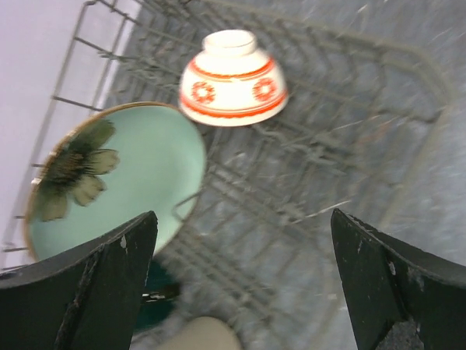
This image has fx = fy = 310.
Suppose the image is cut in two down the middle and only the left piece is saved. Is the dark green mug in the saved piece?
Answer: yes
If I push the pale green plate at (118, 178) from its left side, will it move toward the centre or away from the centre of the photo?
Answer: toward the centre
